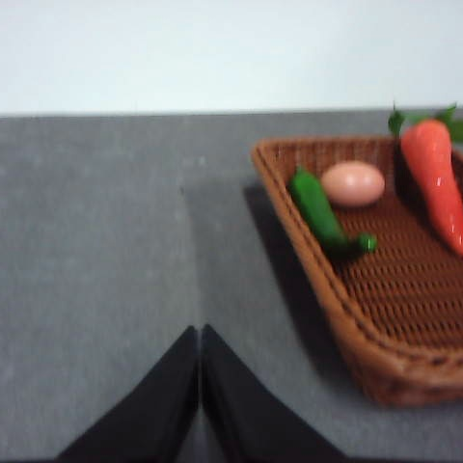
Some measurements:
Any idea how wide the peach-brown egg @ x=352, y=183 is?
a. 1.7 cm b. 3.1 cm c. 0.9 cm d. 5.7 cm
d
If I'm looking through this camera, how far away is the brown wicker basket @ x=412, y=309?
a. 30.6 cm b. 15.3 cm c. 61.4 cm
a
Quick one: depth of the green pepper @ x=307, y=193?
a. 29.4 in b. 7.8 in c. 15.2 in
c
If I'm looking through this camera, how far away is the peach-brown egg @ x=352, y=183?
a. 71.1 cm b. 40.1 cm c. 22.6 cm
b
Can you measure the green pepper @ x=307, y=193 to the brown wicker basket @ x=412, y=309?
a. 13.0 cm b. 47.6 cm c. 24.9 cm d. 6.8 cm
a
